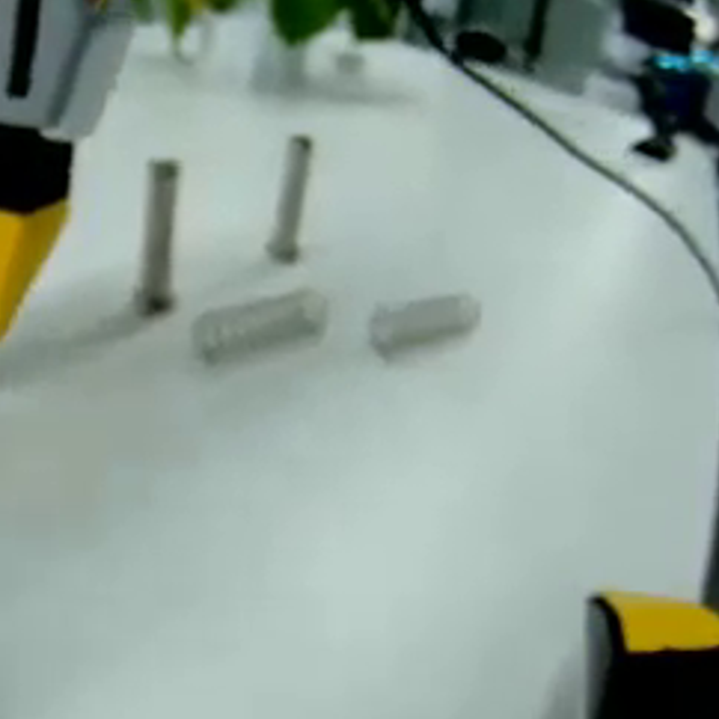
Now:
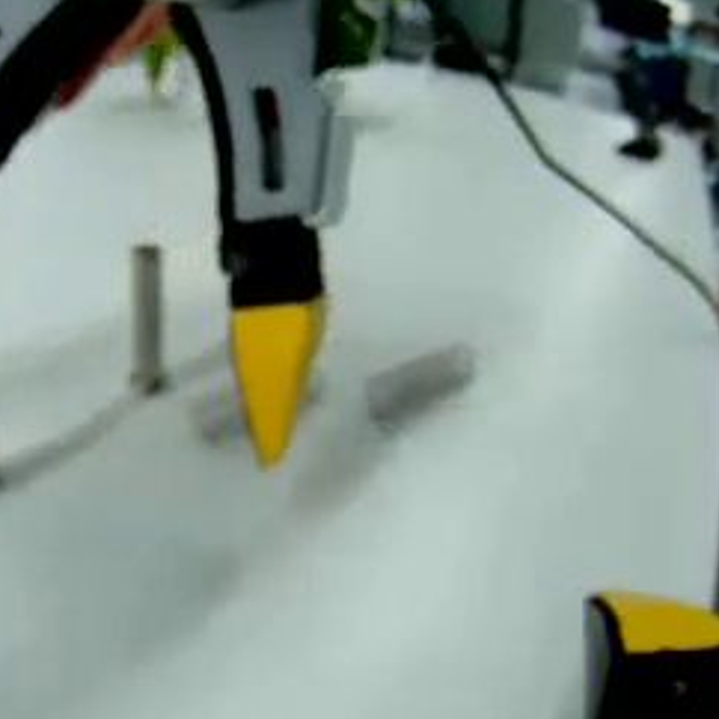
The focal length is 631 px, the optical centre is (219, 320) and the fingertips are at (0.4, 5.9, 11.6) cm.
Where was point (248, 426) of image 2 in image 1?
[250, 351]
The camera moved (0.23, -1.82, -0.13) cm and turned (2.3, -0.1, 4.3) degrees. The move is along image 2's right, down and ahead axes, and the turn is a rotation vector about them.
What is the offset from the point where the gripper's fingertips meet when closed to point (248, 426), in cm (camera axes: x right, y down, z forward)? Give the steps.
In image 1: (250, 351)
Lens distortion: small
With the camera's turn undone = (250, 351) rotated by (-2.3, 0.1, -4.3) degrees = (254, 374)
Disparity in y = 374 - 426 = -52 px
Pixels from centre = 374 - 320 = 54 px
Depth = (focal length * move down - pixels from centre * move ahead) / disparity = (631 * (-1.82) - 54 * (-0.13)) / (-52) = (-1148.42 - (-7.02)) / (-52) = -1141.4 / (-52) = 22.0 cm
Right of the camera = (x - centre x) * depth / focal length = (248 - 219) * 22.0 / 631 = 1.0 cm
Down from the camera = (y - centre y) * depth / focal length = (426 - 320) * 22.0 / 631 = 3.7 cm
Offset = (right, down, depth) - fingertips = (1.0, 3.7, 22.0) - (0.4, 5.9, 11.6) = (0.6, -2.2, 10.4) cm
Between the fingers? no
